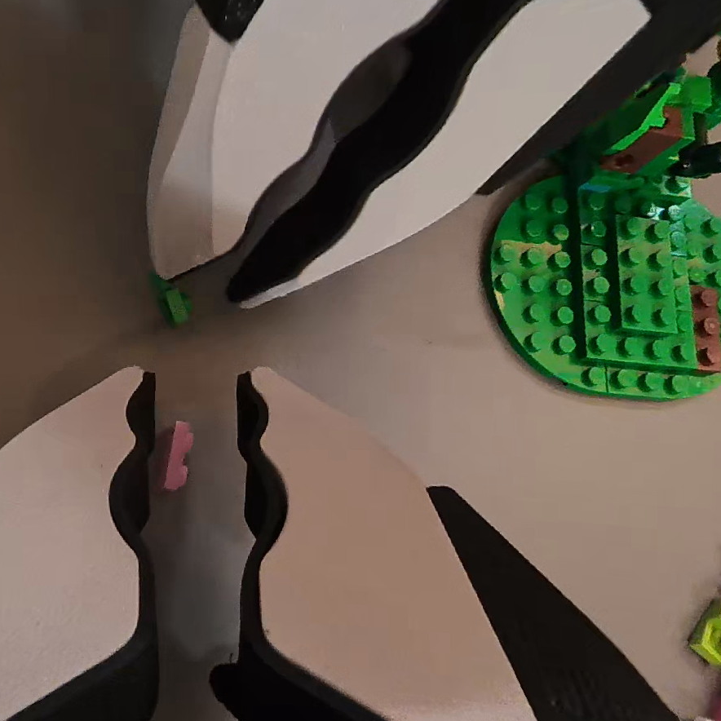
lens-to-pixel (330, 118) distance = 17.8 cm.
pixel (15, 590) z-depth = 6.8 cm.
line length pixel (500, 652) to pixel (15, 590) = 5.5 cm.
